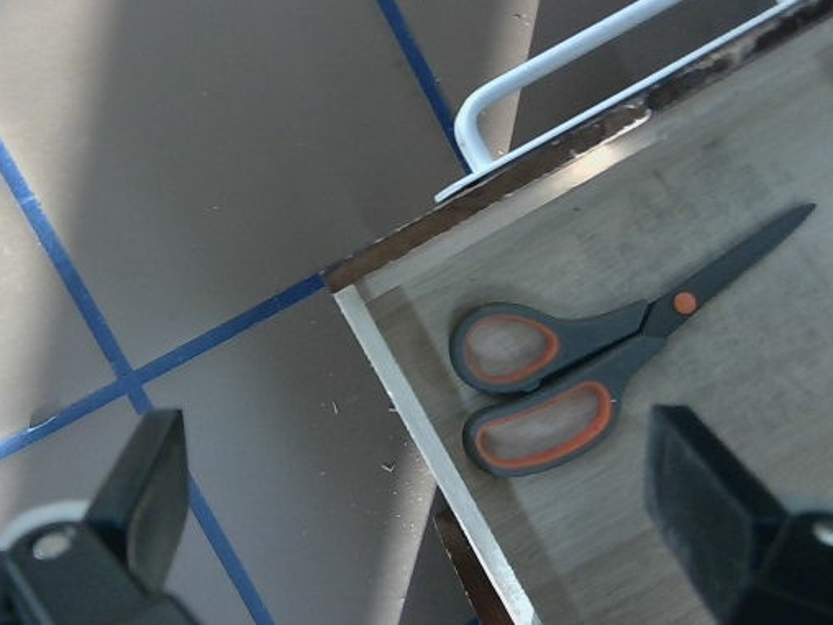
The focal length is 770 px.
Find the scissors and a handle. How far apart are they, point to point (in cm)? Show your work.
Scissors: pixel (509, 346), depth: about 35.8 cm
Handle: pixel (532, 435), depth: about 35.5 cm
Offset across the image: about 4.2 cm
Depth offset = 35.8 - 35.5 = 0.3 cm
Total distance = sqrt(offset across the image^2 + depth offset^2) = sqrt(4.2^2 + 0.3^2) = 4.2 cm
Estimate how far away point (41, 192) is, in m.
0.446
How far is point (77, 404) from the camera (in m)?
0.451
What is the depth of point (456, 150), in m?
0.467
